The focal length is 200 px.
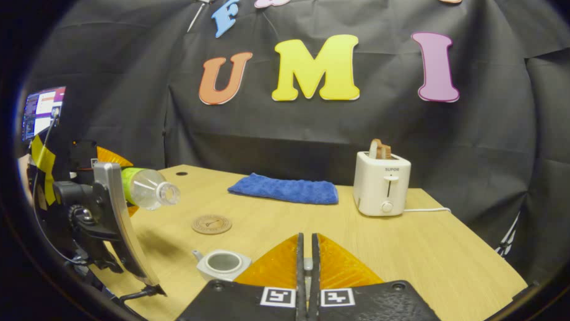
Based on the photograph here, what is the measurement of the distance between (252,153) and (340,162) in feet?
1.199

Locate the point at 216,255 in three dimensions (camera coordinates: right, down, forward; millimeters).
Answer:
(-95, 142, 222)

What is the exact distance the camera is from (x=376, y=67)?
0.566m

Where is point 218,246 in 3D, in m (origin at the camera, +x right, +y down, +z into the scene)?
(-0.132, 0.187, 0.331)

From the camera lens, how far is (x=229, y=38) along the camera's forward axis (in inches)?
33.42

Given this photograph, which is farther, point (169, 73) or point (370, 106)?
point (169, 73)

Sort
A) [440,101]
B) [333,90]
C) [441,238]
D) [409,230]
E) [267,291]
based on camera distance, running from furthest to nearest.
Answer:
[333,90] > [440,101] > [409,230] > [441,238] > [267,291]

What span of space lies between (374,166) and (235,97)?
68.9 cm

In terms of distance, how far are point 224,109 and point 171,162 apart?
1.722 ft

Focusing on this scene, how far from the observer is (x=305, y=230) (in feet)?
1.346

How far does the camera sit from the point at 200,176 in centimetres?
77.6

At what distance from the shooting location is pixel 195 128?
938 millimetres

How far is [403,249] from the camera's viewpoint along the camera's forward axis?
0.292m

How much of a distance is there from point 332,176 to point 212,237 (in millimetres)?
496

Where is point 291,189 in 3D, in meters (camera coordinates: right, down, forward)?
(0.019, 0.109, 0.633)

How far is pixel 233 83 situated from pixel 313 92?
0.405 meters

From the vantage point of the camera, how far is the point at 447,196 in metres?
0.523

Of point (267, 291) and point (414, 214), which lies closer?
point (267, 291)

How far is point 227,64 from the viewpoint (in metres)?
0.858

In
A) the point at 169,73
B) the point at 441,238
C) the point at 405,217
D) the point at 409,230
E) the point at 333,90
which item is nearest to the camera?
the point at 441,238

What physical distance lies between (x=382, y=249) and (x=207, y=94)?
101.2cm

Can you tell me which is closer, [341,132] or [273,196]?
[273,196]

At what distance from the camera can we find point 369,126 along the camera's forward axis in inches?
24.41
